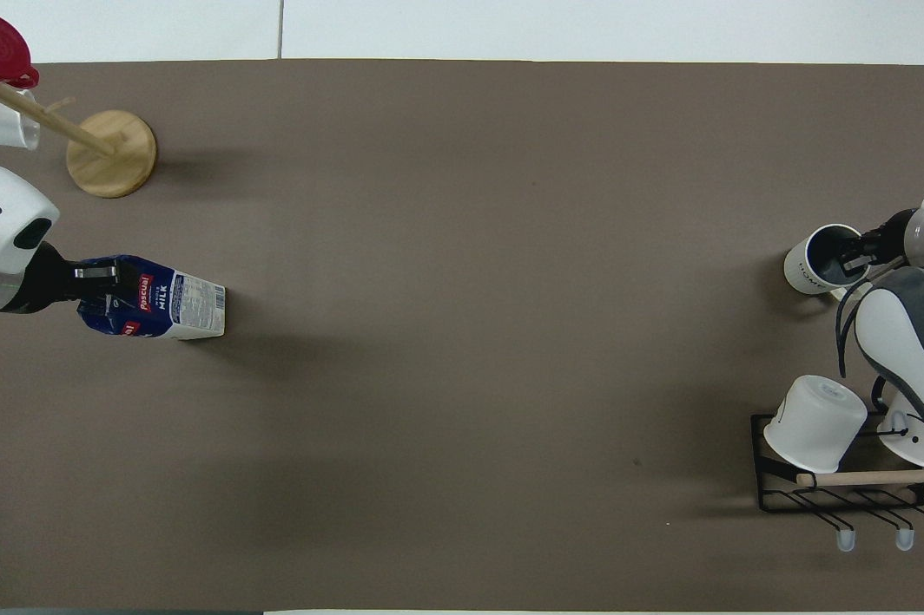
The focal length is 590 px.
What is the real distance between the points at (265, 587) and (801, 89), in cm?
104.5
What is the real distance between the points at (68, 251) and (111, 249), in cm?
6.7
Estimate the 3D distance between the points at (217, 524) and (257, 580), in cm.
9.4
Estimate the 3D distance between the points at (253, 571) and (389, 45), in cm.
78.2
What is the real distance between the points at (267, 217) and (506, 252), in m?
0.357
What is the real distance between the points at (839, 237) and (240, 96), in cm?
87.9
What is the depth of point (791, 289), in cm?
85.1
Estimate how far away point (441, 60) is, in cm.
89.5
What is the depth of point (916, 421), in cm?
70.2
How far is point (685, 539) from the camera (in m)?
0.818
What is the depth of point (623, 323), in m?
0.852
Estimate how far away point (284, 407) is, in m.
0.840
